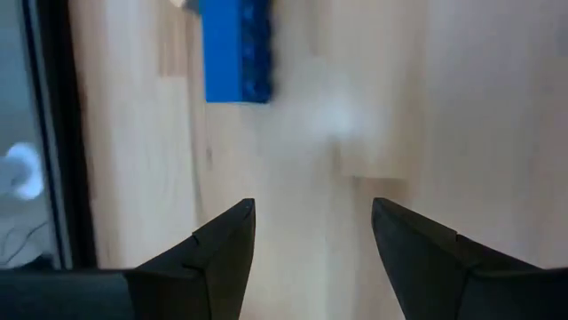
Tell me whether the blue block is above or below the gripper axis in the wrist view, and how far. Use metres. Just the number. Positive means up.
+0.059
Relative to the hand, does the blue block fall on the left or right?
left
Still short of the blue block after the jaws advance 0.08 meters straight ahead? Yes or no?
No.
